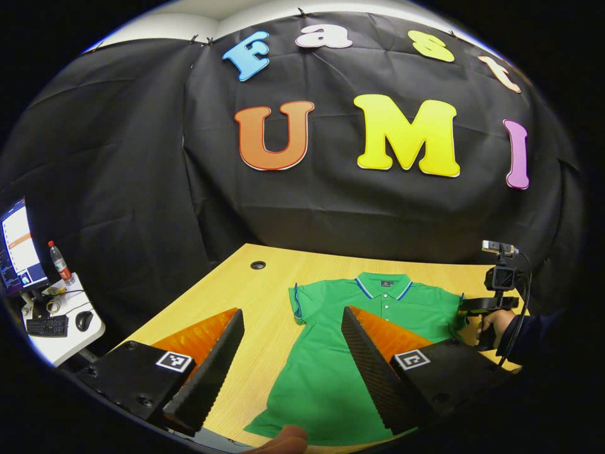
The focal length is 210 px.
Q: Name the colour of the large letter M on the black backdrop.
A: Yellow
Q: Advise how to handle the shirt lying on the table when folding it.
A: Pinch the fabric at the sleeve edge and fold it inward slowly, keeping the rest flat.
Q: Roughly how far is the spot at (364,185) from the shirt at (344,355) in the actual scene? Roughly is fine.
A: approx. 21 inches
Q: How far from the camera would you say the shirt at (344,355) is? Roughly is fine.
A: approx. 12 inches
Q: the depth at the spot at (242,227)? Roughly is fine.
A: approx. 32 inches
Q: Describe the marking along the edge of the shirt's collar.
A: Blue and white stripes
